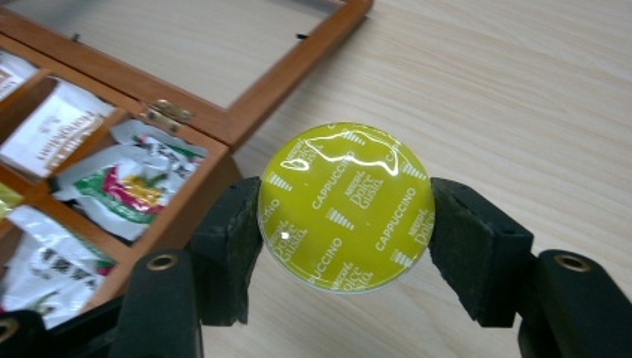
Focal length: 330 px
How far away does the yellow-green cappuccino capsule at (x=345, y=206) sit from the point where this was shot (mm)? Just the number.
92
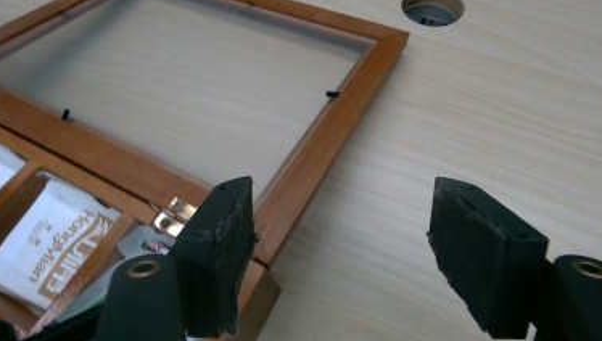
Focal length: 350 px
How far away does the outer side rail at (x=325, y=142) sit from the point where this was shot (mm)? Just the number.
184
